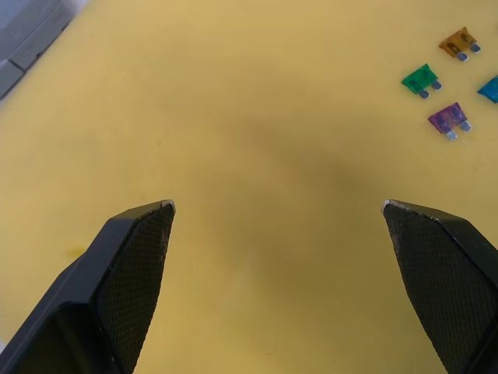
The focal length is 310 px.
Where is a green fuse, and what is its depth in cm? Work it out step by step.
Pixel: (424, 78)
Edges: (412, 90), (435, 74)
Apparent span = sqrt((435 - 412)^2 + (90 - 74)^2) = 28 px
True span: about 1.8 cm
Depth = focal length * true span / apparent span = 310 * 1.8 / 28 = 19.9 cm
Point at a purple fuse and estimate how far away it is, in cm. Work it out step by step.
Pixel: (452, 117)
Edges: (438, 130), (464, 114)
Apparent span = sqrt((464 - 438)^2 + (130 - 114)^2) = 31 px
True span: about 1.8 cm
Depth = focal length * true span / apparent span = 310 * 1.8 / 31 = 18.0 cm
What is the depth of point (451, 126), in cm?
18.2
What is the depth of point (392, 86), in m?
0.201
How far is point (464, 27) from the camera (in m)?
0.200
